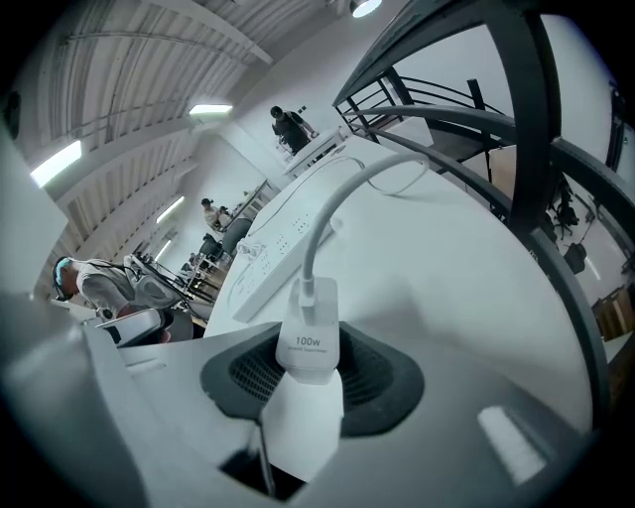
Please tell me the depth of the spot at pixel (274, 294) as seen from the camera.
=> 8.5 inches
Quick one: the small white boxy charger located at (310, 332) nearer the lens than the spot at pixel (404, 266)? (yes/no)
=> yes
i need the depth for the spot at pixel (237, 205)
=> 156.2 inches
